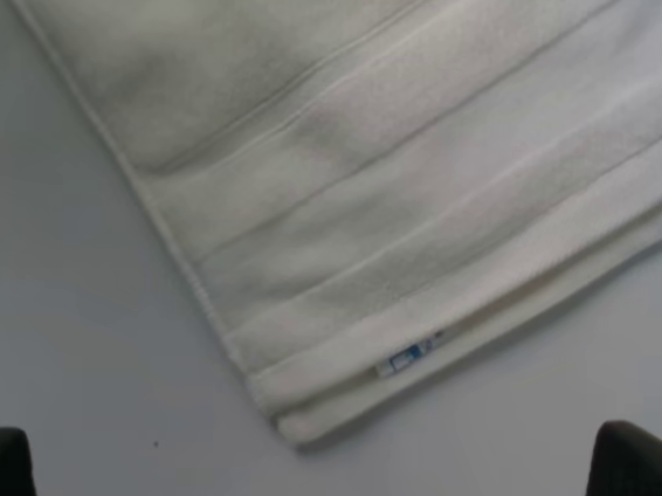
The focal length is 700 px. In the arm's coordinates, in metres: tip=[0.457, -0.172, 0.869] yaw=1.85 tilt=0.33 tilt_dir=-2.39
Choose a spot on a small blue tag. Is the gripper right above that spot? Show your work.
Small blue tag: at (404, 358)
Going straight down, the gripper lands at: (357, 311)
Error right in the picture ≈ 0.017 m
Error up in the picture ≈ -0.017 m
Picture right, in the arm's axes = (cos(yaw), sin(yaw)) = (cos(1.85), sin(1.85)) = (-0.276, 0.961)
Picture up, in the arm's axes = (-sin(yaw), cos(yaw)) = (-0.961, -0.276)
Move = error right × picture right + error up × picture up = 0.017 × (-0.276, 0.961) + (-0.017) × (-0.961, -0.276) = (0.012, 0.021) m
Target = tip + move = (0.457, -0.172) + (0.012, 0.021) = (0.469, -0.151) m
Length of the move = √(0.012² + 0.021²) = 0.024 m
Lined up (within 0.02 m)? 0.024 ≥ 0.02, so no
